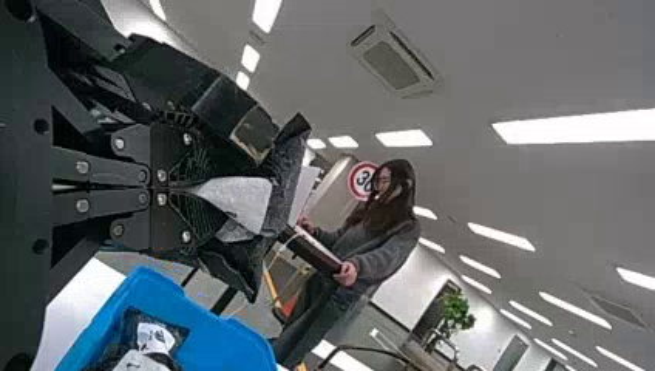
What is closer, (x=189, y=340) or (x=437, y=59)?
(x=189, y=340)

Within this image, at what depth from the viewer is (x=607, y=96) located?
2076 millimetres

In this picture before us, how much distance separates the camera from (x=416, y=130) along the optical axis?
12.874 feet

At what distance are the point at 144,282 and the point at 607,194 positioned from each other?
3.54m

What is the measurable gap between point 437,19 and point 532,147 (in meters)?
1.44

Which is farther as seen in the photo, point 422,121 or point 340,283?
point 422,121

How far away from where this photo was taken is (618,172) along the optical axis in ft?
8.44

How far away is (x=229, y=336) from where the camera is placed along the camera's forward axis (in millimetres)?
509

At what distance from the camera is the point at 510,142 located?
9.962 feet

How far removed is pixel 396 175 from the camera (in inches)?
67.82

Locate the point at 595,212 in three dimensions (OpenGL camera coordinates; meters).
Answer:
(2.489, -0.269, -3.139)

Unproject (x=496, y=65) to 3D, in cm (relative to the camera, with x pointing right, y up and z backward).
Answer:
(121.2, 87.3, -245.5)

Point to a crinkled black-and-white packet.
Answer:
(240, 203)

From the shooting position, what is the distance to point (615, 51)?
1832mm

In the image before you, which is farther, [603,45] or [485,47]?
[485,47]

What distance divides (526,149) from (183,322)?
3.28 metres

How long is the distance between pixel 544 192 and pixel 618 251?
947 millimetres

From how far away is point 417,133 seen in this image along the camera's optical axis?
390.7 centimetres
